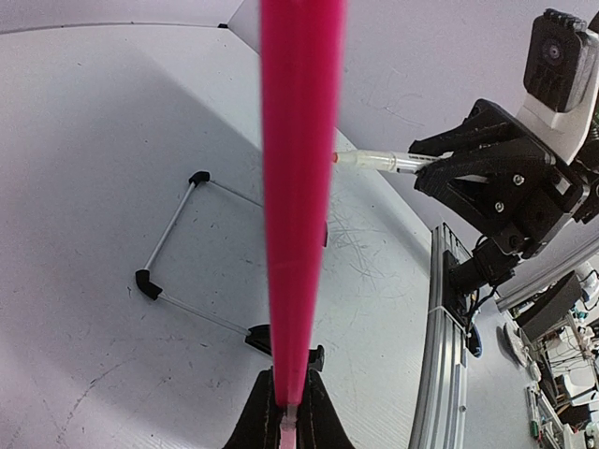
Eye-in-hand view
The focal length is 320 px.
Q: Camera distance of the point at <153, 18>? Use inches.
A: about 19.5 in
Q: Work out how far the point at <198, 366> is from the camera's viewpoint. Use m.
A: about 0.221 m
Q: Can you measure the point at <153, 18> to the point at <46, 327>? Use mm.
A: about 581 mm
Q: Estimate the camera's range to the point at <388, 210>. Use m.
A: about 0.622 m
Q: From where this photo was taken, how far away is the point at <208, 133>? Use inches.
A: about 15.7 in
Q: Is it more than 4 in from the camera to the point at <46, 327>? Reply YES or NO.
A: YES
